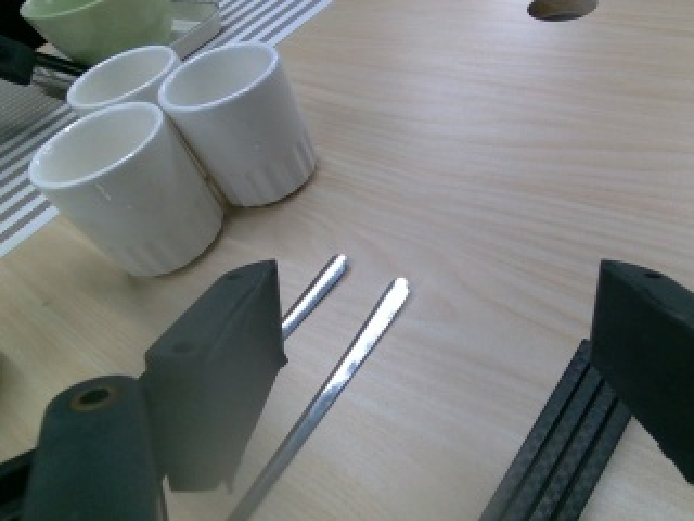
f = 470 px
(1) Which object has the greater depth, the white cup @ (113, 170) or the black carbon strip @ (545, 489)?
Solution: The white cup.
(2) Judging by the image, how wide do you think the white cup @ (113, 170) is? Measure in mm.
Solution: About 60 mm.
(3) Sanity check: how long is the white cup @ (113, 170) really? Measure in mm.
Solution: About 86 mm.
